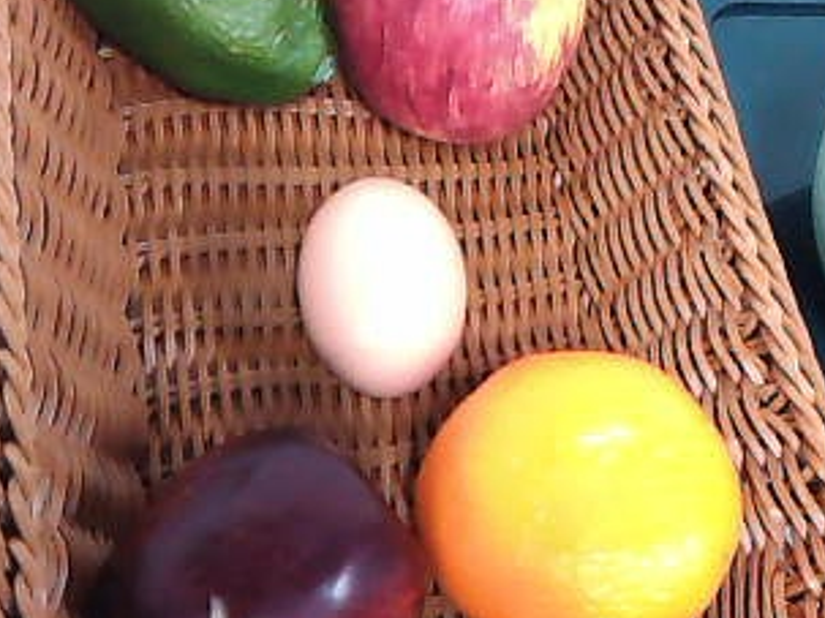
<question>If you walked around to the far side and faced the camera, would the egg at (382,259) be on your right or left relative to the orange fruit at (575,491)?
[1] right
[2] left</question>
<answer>1</answer>
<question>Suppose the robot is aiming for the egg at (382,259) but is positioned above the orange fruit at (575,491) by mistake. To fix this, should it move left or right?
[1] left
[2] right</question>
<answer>1</answer>
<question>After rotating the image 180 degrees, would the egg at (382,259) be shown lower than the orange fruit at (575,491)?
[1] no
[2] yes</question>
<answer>2</answer>
